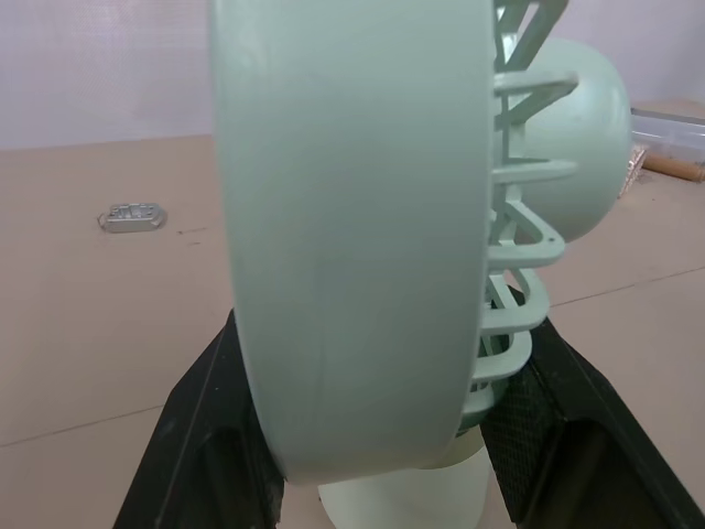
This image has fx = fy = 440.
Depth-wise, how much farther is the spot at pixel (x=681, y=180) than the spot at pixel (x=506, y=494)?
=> My estimate is 41.9 centimeters.
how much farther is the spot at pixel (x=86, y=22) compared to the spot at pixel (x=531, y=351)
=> 44.1 centimeters more distance.
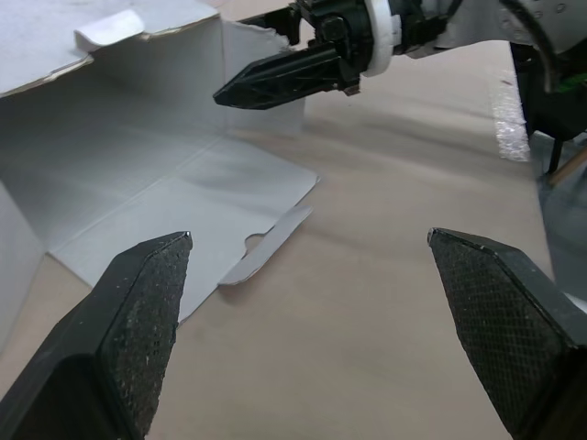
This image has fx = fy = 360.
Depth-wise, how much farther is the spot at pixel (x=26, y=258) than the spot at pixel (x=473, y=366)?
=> My estimate is 9.6 centimeters.
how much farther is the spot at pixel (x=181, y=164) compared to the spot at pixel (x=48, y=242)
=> 5.9 centimeters more distance.
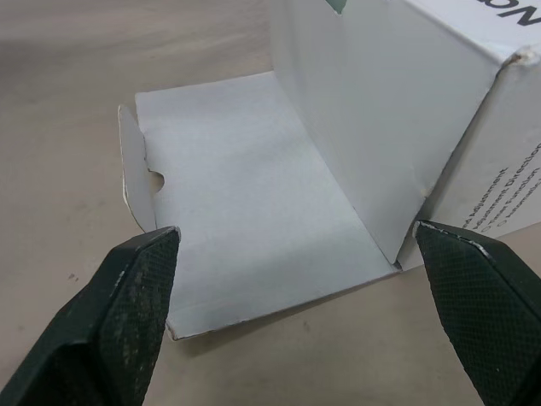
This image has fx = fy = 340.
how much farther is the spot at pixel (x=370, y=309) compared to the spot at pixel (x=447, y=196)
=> 2.5 centimeters more distance.
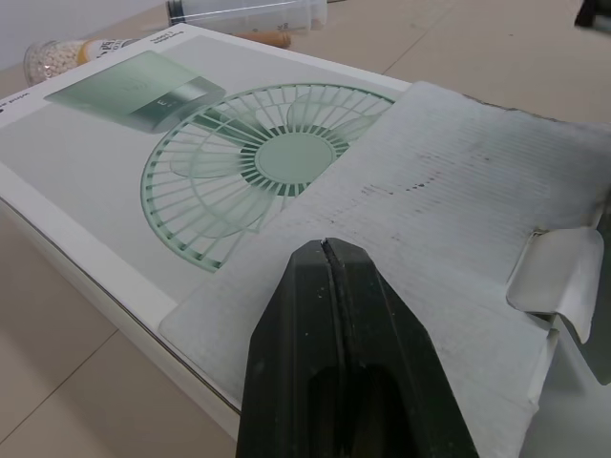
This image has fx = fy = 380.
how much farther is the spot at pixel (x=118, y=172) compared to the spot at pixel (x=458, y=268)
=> 3.7 centimeters more distance.
